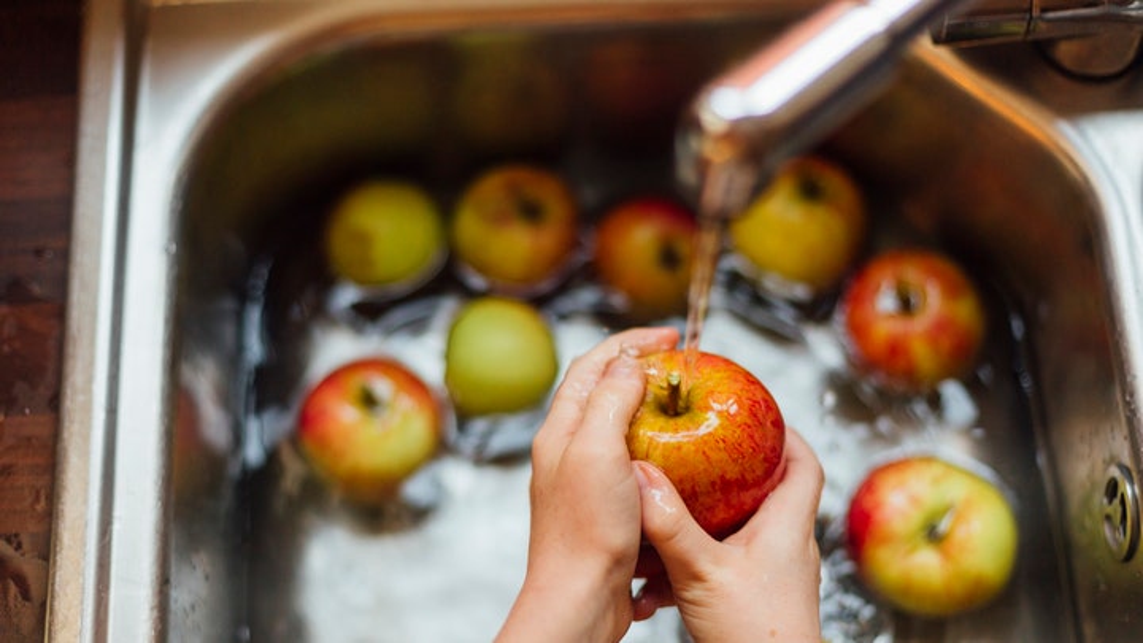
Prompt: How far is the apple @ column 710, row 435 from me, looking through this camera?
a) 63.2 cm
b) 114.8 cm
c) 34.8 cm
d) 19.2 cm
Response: a

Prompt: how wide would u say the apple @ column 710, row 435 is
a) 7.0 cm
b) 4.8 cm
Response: a

